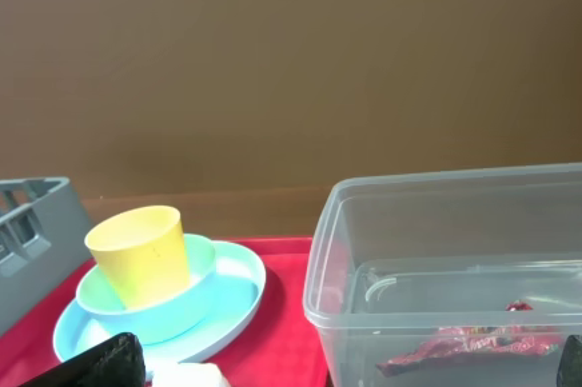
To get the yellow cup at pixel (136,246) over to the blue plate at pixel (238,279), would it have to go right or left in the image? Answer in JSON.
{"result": "right"}

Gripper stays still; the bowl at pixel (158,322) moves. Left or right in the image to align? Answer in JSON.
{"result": "right"}

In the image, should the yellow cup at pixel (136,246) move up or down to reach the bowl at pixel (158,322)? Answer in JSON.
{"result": "down"}

